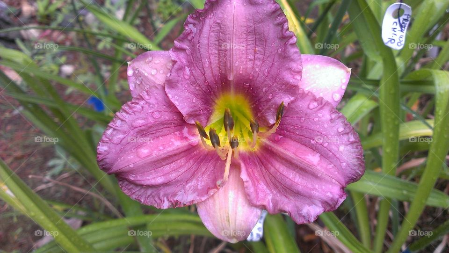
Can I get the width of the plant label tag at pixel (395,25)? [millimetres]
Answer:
14 millimetres
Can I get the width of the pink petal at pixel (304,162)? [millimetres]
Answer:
58 millimetres
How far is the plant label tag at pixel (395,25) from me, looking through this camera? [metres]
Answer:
0.223 metres
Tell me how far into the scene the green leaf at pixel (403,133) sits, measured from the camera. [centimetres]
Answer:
26.7 centimetres
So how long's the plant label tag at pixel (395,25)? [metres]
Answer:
0.025 metres
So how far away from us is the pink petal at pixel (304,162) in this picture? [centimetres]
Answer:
19.7 centimetres
